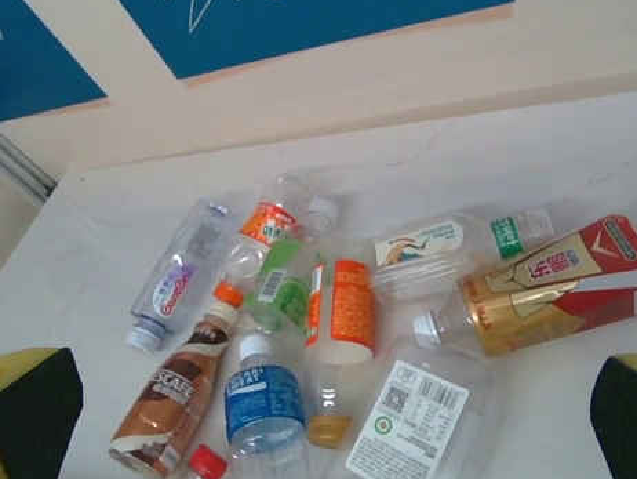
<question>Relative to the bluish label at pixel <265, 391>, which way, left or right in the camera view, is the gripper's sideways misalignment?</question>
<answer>right</answer>
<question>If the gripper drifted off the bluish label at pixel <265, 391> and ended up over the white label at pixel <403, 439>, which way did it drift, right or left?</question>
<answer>right</answer>
